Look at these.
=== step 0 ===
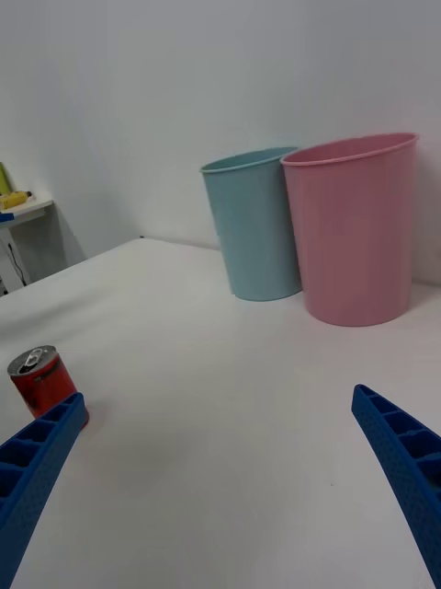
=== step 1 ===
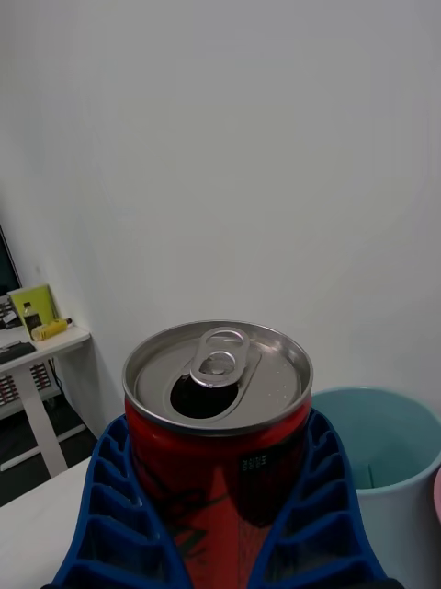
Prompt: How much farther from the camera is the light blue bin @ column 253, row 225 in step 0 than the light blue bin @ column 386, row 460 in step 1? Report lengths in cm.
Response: 13 cm

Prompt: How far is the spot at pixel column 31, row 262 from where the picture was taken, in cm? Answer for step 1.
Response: roughly 231 cm

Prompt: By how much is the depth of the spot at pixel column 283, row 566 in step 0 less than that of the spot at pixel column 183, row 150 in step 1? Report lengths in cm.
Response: 36 cm

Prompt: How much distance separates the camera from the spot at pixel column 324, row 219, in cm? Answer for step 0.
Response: roughly 44 cm

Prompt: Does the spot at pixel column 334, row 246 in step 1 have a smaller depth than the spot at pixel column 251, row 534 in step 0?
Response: nope

